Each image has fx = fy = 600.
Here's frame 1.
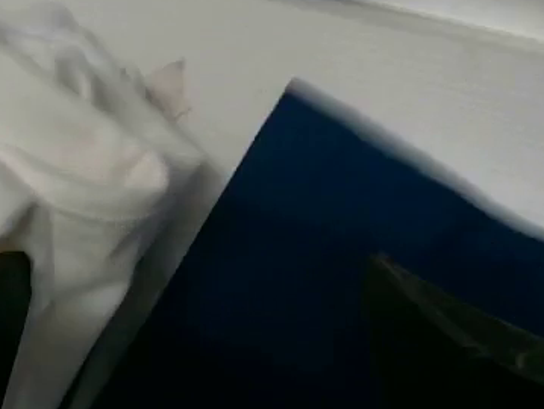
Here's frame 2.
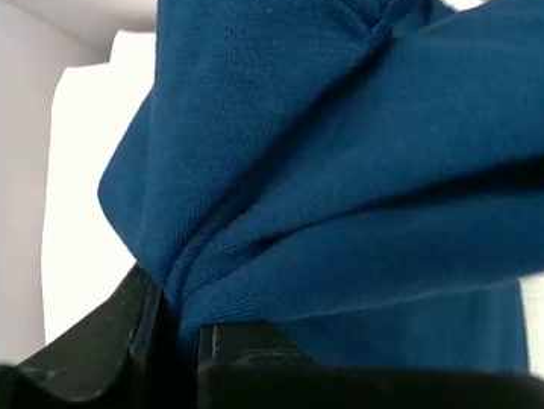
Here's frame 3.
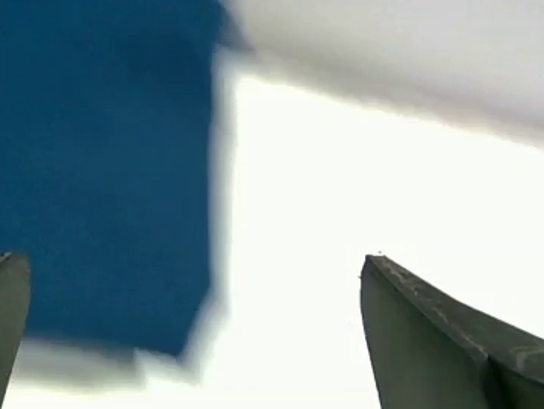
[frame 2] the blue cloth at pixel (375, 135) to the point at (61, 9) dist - 36.2 cm
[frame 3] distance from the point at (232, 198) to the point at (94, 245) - 13.3 cm
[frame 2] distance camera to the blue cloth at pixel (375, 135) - 11.4 cm
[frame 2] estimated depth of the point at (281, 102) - 10.9 cm
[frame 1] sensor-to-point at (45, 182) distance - 14.8 cm
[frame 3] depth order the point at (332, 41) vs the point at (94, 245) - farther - The point at (332, 41)
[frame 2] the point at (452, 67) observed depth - 12.1 cm
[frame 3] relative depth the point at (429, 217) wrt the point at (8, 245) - 20.5 cm
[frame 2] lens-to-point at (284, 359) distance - 8.2 cm
